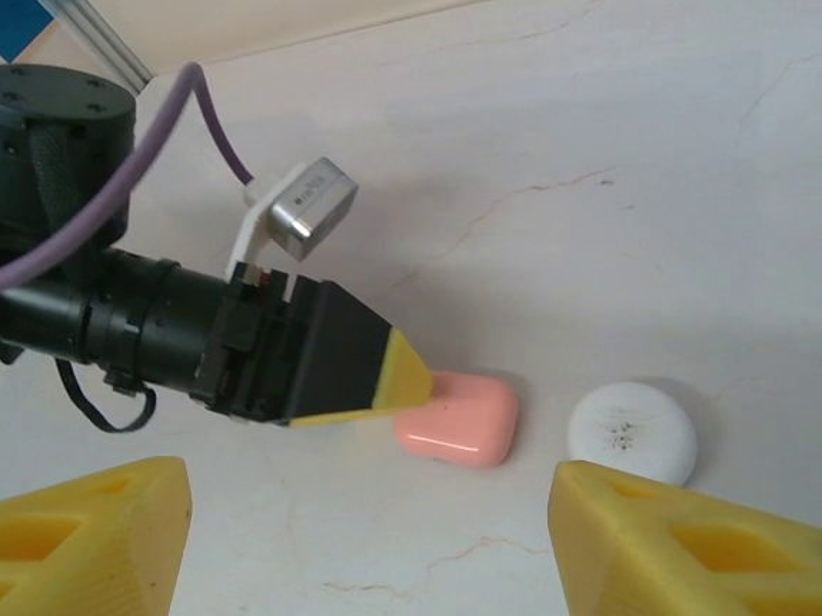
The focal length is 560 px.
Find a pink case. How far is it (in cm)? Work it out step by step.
Position in the image: (468, 423)
Opposite edges: (447, 462), (465, 375)
Span in pixels = sqrt((465 - 447)^2 + (462 - 375)^2) = 89 px
Actual span ≈ 4.2 cm
Distance from the camera = focal length * actual span / span in pixels = 560 * 4.2 / 89 = 26.4 cm
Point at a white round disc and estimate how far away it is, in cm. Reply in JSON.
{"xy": [629, 428], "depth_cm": 22.6}
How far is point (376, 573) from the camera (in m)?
0.261
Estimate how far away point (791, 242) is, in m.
0.259
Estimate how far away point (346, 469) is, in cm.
30.1
